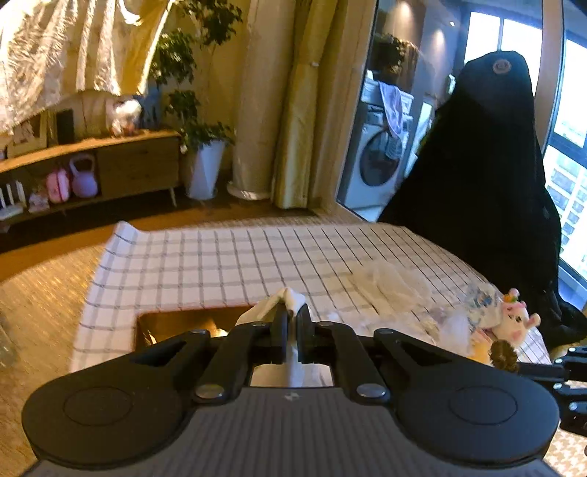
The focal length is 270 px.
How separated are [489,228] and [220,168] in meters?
1.803

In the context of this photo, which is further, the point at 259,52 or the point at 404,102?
the point at 404,102

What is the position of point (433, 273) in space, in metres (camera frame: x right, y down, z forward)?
(0.356, 0.074, 0.629)

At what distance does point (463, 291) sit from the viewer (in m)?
0.584

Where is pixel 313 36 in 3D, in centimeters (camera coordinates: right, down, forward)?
(12.8, -121.1, 126.8)

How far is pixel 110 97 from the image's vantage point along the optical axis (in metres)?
1.301

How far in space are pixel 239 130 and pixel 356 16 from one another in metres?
1.071

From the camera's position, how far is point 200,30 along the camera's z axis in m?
1.248

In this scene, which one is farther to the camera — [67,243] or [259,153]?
[259,153]

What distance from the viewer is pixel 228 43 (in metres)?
1.407

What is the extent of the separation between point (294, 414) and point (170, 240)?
600mm

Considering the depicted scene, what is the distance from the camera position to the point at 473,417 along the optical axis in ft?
0.140

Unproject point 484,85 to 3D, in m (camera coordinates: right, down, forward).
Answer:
(0.645, -0.534, 0.639)

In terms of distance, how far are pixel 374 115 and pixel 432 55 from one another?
1315 millimetres

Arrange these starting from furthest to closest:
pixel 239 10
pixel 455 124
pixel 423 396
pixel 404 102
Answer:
1. pixel 404 102
2. pixel 239 10
3. pixel 455 124
4. pixel 423 396

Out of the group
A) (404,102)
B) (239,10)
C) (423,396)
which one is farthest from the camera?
(404,102)

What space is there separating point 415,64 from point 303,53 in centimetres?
128.9

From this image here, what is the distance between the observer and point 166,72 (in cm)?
128.6

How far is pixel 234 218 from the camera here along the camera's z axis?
1700 millimetres

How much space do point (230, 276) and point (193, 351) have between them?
0.452 m

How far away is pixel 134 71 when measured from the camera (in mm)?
1245

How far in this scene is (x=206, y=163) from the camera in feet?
5.457

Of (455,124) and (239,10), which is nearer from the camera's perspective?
(455,124)
